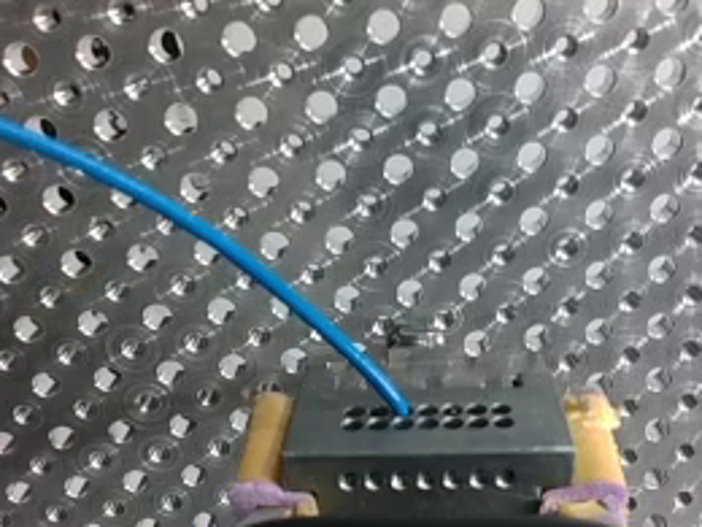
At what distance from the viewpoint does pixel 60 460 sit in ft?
0.989

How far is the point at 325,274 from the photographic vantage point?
275mm

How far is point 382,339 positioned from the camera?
283 millimetres

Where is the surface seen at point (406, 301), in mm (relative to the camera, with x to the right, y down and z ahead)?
(19, 13, 278)

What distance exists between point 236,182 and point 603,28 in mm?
122

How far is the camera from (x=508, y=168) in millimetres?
260

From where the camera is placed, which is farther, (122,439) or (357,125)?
(122,439)

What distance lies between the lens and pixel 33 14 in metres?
0.246

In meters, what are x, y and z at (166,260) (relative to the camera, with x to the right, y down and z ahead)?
(-0.061, -0.001, 0.275)

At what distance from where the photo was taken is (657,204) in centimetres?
26.3

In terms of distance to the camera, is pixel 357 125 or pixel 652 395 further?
pixel 652 395

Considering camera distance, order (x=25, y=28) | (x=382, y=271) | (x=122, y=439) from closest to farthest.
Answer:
(x=25, y=28)
(x=382, y=271)
(x=122, y=439)

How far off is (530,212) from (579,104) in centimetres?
3.8

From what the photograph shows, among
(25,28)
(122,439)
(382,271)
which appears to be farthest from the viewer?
(122,439)

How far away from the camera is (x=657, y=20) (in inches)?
9.54

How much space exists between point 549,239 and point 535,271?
13mm

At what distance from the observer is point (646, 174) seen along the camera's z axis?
10.19 inches

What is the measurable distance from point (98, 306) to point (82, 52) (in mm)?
82

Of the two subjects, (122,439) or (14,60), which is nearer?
(14,60)

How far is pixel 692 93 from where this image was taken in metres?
0.249

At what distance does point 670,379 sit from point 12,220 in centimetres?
23.0

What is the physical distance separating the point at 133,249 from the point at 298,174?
0.061 meters

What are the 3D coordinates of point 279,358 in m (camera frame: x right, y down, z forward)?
(-0.025, 0.033, 0.287)
